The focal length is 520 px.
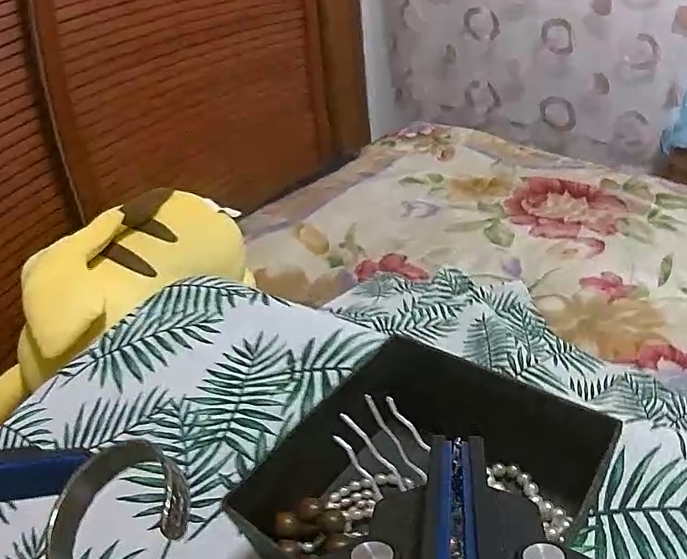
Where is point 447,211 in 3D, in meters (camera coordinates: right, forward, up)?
(0.223, 1.101, 0.149)

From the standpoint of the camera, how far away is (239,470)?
0.283 metres

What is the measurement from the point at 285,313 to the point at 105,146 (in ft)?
2.243

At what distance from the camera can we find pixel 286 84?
48.00 inches

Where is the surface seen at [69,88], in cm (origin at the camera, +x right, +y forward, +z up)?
(-49.7, 77.6, 33.7)

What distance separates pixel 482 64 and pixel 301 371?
195.5 centimetres

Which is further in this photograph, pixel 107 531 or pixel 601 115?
pixel 601 115

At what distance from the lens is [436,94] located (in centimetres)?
215.3

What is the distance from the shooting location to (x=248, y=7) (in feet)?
3.441

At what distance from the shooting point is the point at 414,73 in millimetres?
2158

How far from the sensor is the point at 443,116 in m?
2.185

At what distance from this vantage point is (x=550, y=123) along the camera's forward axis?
6.251ft

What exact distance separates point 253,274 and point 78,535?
0.638 meters

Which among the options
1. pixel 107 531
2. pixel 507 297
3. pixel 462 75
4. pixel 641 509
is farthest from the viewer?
pixel 462 75

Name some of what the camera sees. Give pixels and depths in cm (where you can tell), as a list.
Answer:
- bangle (115, 516)
- box (458, 390): 25.0 cm
- wooden wardrobe (39, 55)

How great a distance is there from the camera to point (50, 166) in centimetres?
82.0

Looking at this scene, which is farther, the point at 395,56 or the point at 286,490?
the point at 395,56

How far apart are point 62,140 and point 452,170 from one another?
892 millimetres
